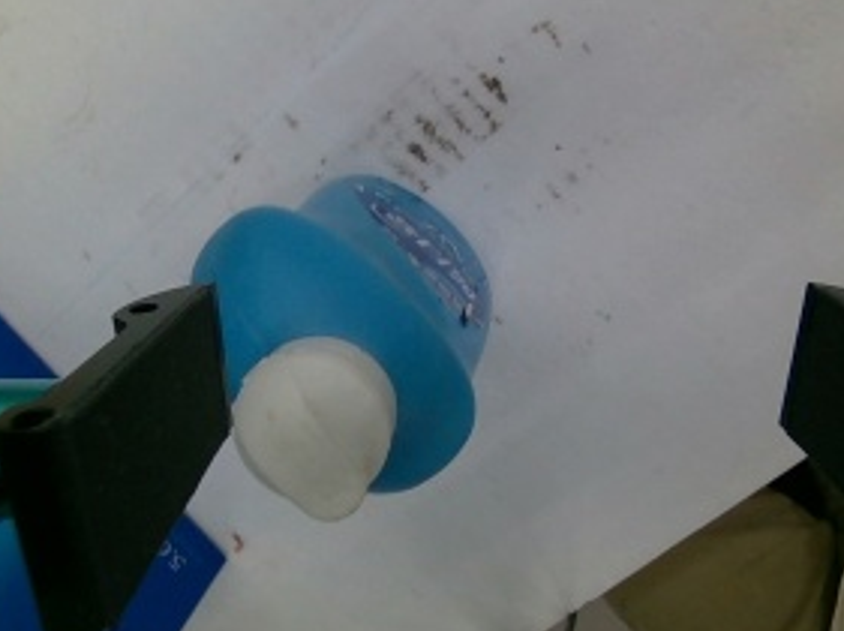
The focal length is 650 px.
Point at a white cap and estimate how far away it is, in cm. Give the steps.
Pixel: (313, 410)
Endpoints: (273, 489), (356, 350)
Size in pixels = sqrt((356 - 273)**2 + (489 - 350)**2) = 162 px
Real size ~ 3.1 cm
Distance = focal length * real size / size in pixels = 650 * 3.1 / 162 = 12.4 cm
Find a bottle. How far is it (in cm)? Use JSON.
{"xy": [346, 277], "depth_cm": 15.5}
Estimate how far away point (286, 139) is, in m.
0.308
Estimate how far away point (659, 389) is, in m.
0.323
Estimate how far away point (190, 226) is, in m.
0.320
